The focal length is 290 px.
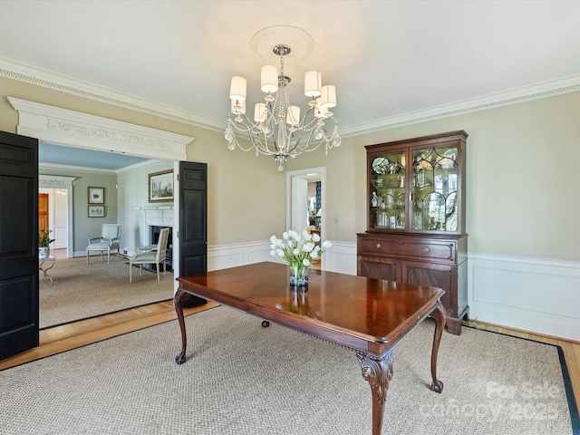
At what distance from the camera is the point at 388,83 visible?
2.97 m

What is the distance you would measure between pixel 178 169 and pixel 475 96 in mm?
3709

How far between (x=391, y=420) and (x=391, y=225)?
2456 millimetres

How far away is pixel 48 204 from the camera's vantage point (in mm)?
9953

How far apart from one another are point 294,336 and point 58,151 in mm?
6576

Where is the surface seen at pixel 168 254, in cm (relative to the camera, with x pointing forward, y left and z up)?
(667, 281, -84)

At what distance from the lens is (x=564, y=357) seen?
255 cm

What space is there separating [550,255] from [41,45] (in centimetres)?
511

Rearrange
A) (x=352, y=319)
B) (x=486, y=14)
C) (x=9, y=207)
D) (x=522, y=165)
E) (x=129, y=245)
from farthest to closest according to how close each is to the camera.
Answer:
1. (x=129, y=245)
2. (x=522, y=165)
3. (x=9, y=207)
4. (x=486, y=14)
5. (x=352, y=319)

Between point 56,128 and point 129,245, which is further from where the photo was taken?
point 129,245

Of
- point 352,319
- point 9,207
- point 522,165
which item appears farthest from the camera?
point 522,165

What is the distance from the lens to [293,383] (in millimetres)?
2148

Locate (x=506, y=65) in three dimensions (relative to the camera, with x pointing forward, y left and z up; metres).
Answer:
(2.60, -1.94, 1.36)

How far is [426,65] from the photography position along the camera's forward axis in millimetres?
2605

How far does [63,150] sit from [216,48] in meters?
5.69

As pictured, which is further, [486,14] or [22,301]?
[22,301]

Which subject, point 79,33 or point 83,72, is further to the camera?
point 83,72

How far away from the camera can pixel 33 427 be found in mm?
1706

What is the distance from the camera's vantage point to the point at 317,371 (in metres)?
2.32

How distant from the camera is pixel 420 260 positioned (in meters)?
3.28

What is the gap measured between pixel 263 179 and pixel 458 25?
11.5 ft

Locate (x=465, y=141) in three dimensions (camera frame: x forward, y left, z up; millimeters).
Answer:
(3441, -2084, 899)

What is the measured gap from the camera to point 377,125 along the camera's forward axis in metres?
4.14
